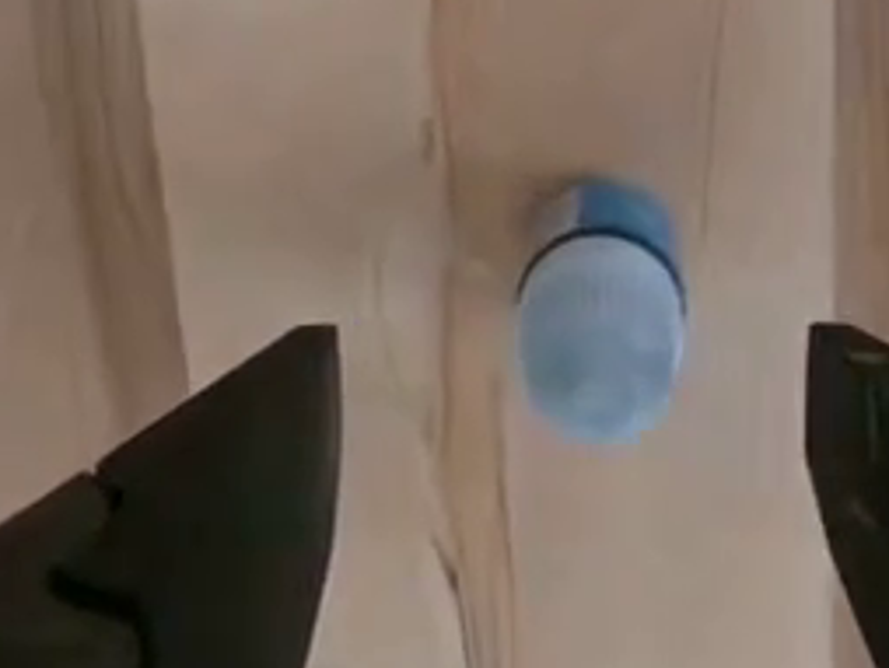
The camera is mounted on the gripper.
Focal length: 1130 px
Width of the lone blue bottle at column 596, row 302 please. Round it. About 2 centimeters.
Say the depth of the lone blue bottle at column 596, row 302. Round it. About 11 centimeters.
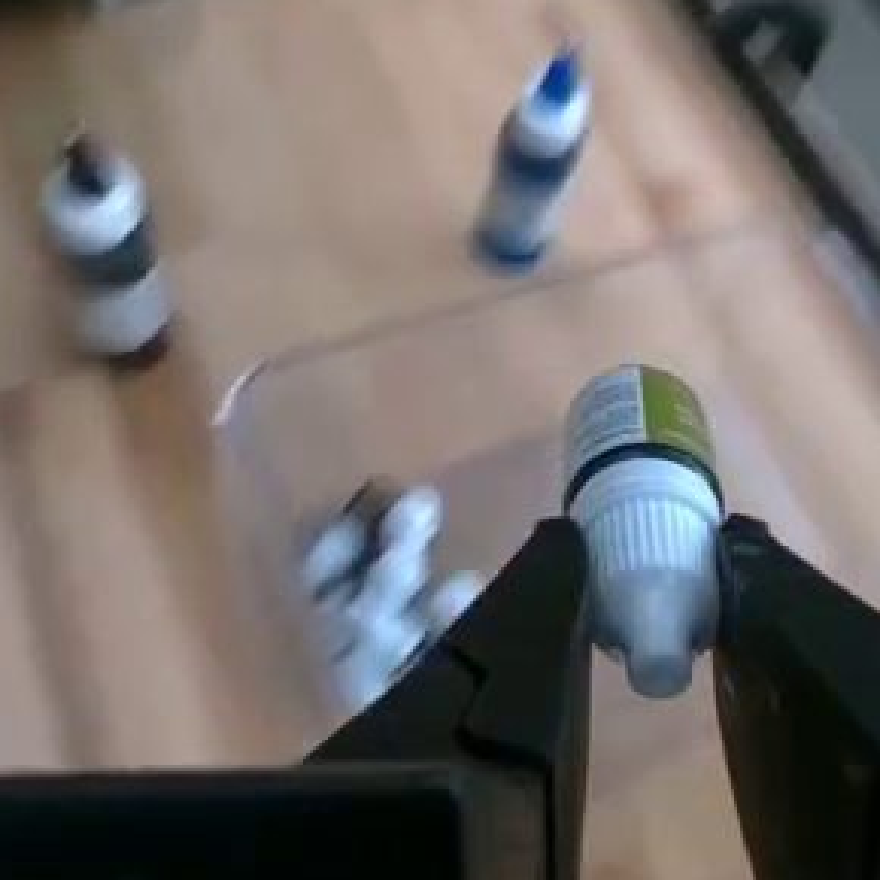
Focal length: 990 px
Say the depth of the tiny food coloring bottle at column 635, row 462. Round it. About 11 centimeters.
